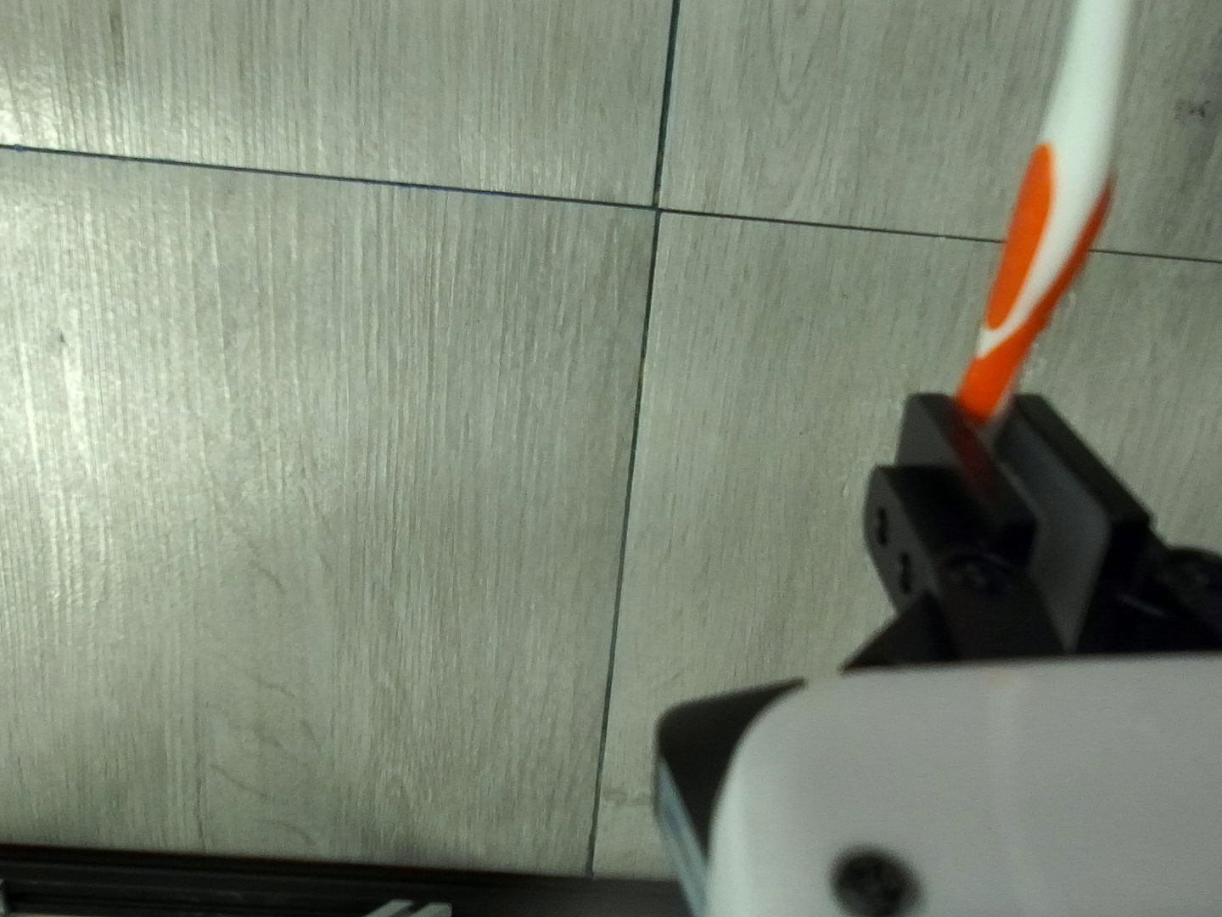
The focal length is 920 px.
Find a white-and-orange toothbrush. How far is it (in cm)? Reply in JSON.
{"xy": [1065, 187], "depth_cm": 11.6}
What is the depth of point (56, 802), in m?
0.41
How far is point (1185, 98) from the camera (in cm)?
31.3
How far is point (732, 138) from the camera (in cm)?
31.5
